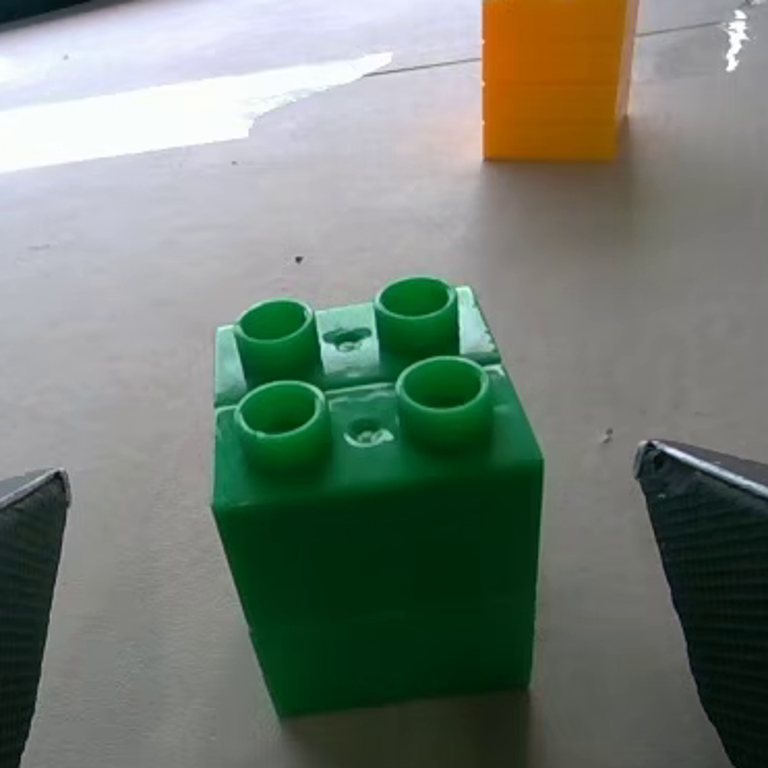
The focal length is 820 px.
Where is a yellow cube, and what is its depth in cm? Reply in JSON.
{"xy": [562, 52], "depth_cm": 20.4}
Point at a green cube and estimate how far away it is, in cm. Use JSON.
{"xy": [375, 501], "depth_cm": 8.7}
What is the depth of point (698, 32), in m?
0.268
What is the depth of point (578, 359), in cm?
15.7
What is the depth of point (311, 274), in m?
0.201
